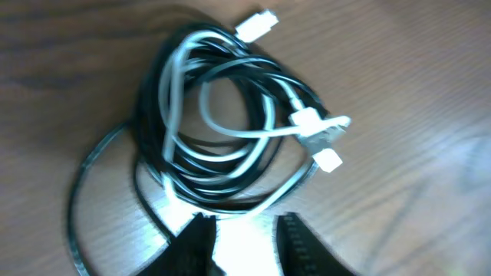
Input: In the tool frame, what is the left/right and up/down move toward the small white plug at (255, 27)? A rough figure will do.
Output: 1 cm to the right / 7 cm up
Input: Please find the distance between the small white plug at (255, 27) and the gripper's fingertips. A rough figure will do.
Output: 12 cm
